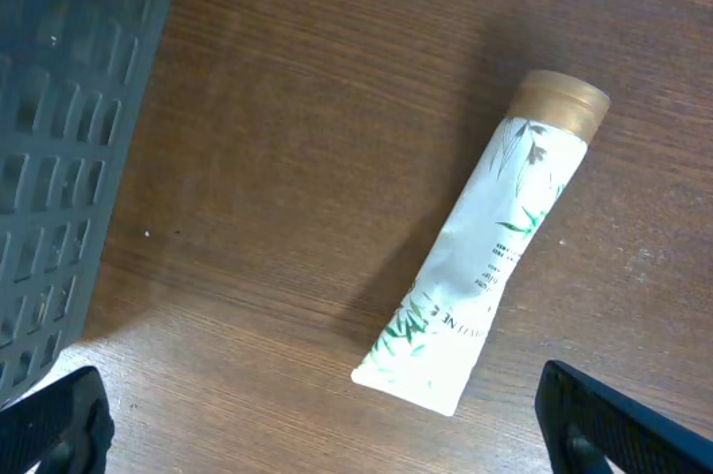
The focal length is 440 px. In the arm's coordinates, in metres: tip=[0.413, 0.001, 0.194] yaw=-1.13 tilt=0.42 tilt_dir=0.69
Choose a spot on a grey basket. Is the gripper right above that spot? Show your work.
Grey basket: at (22, 63)
Where the gripper would land: (355, 269)
Error right in the picture ≈ -0.129 m
Error up in the picture ≈ 0.097 m
Picture right, in the arm's axes = (cos(yaw), sin(yaw)) = (cos(-1.13), sin(-1.13)) = (0.427, -0.904)
Picture up, in the arm's axes = (-sin(yaw), cos(yaw)) = (0.904, 0.427)
Move = error right × picture right + error up × picture up = -0.129 × (0.427, -0.904) + 0.097 × (0.904, 0.427) = (0.033, 0.158) m
New position = tip + move = (0.413, 0.001) + (0.033, 0.158) = (0.446, 0.159) m
Distance to move = √(0.033² + 0.158²) = 0.161 m
Lined up (within 0.02 m)? 0.161 ≥ 0.02, so no
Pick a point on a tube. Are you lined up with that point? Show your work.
Tube: at (418, 365)
Where the gripper would land: (355, 269)
Error right in the picture ≈ 0.040 m
Error up in the picture ≈ -0.054 m
Picture right, in the arm's axes = (cos(yaw), sin(yaw)) = (cos(-1.13), sin(-1.13)) = (0.427, -0.904)
Picture up, in the arm's axes = (-sin(yaw), cos(yaw)) = (0.904, 0.427)
Move = error right × picture right + error up × picture up = 0.040 × (0.427, -0.904) + (-0.054) × (0.904, 0.427) = (-0.032, -0.059) m
New position = tip + move = (0.413, 0.001) + (-0.032, -0.059) = (0.381, -0.058) m
Distance to move = √((-0.032)² + (-0.059)²) = 0.067 m
Lined up (within 0.02 m)? 0.067 ≥ 0.02, so no
